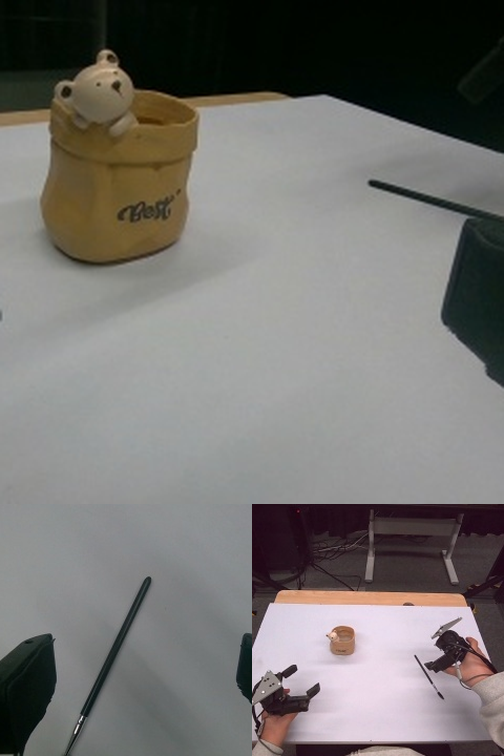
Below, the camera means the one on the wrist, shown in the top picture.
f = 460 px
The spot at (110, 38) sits 86.8 inches from the camera.
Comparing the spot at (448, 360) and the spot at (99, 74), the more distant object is the spot at (448, 360).
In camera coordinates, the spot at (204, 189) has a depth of 13.7 inches.
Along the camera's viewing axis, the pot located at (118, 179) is 8.5 inches out.
